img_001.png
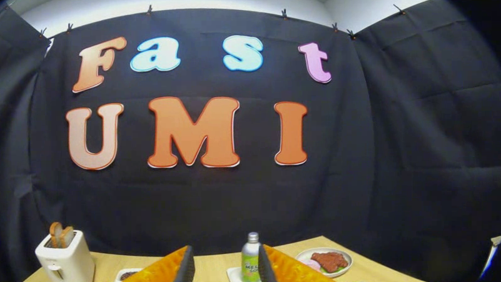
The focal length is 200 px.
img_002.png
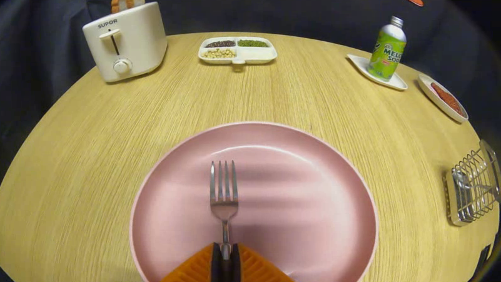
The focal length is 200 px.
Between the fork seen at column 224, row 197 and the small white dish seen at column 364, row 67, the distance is 47 cm.
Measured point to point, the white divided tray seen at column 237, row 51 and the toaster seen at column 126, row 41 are 22 cm apart.
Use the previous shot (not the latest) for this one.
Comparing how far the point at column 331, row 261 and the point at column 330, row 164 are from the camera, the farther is the point at column 330, row 164.
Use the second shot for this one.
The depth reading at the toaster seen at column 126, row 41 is 26 cm.
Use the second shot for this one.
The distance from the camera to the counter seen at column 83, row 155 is 21 cm.
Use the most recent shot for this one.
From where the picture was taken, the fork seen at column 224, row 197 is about 18 cm away.
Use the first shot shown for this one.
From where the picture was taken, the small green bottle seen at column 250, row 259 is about 44 cm away.
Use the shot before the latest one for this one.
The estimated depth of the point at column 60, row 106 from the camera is 60 cm.
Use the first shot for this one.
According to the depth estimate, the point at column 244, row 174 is 76 cm from the camera.
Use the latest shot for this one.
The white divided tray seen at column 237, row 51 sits 39 cm from the camera.
